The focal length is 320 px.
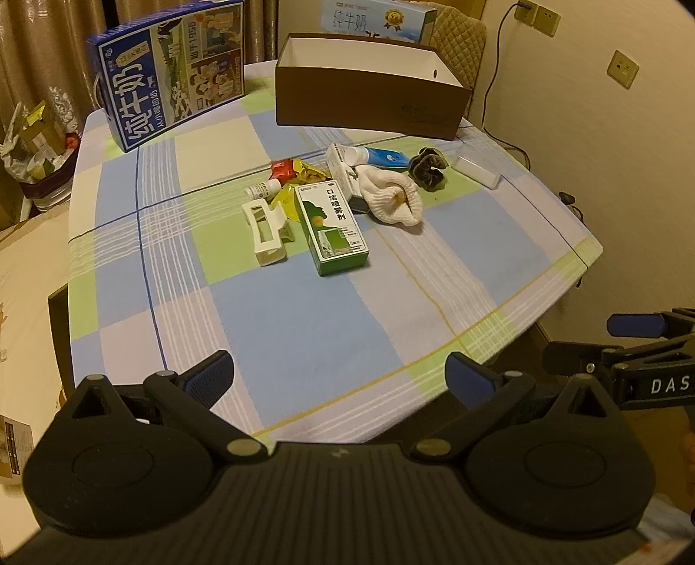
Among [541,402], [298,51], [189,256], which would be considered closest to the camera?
[541,402]

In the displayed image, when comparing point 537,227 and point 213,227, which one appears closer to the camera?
point 213,227

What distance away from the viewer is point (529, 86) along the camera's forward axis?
81.8 cm

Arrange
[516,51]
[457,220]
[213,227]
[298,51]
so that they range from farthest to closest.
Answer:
1. [516,51]
2. [298,51]
3. [457,220]
4. [213,227]

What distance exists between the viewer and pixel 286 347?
0.314 m

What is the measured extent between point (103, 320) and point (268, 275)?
0.689 feet

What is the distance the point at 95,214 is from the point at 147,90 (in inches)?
9.09

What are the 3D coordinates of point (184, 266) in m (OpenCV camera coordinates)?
(-0.186, -0.012, 0.358)

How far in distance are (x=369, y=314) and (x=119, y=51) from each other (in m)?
0.537

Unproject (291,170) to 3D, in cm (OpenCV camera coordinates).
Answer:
(-6.8, -15.0, 43.7)

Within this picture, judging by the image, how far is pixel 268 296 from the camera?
345mm

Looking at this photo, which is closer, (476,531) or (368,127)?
(476,531)

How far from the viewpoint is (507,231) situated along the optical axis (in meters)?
0.442

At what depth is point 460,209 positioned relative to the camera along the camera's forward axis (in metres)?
0.456

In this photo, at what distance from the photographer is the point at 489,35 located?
84.2 centimetres

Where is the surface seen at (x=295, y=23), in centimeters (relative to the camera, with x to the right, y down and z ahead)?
(-19.6, -111.1, 109.8)

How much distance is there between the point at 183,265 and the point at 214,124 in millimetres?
325

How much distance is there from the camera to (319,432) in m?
0.270

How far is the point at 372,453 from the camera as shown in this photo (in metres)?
0.059

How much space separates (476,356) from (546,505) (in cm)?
31.2

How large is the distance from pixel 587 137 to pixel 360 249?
0.906 m

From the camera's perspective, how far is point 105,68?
32.1 cm

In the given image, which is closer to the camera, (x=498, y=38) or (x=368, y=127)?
(x=368, y=127)
